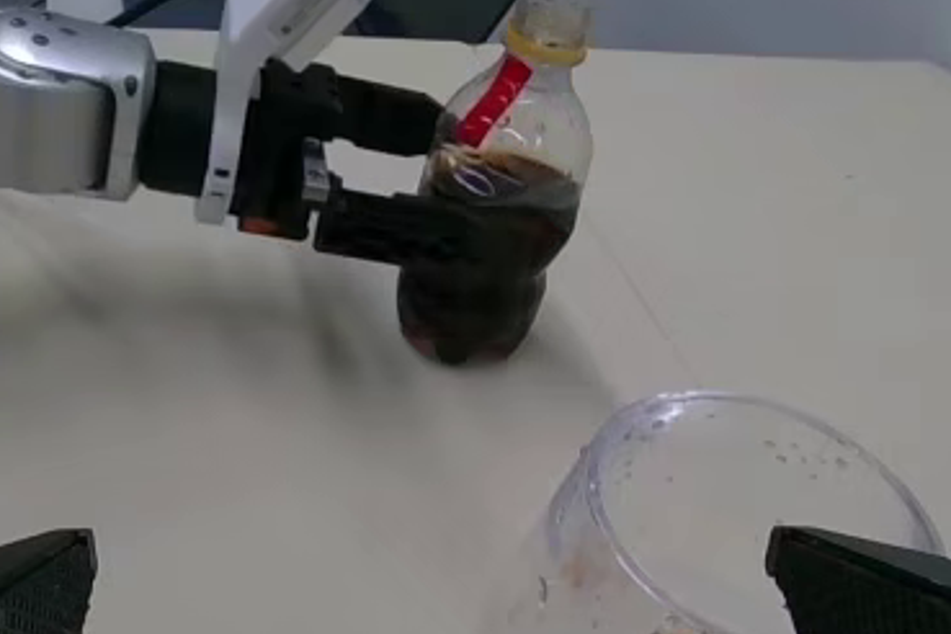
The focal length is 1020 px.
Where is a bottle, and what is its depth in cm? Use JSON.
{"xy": [511, 153], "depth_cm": 37.4}
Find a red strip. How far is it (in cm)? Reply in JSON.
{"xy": [511, 78], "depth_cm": 36.2}
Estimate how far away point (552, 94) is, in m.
0.37
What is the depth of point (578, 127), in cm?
38.2
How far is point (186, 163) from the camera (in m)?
0.36
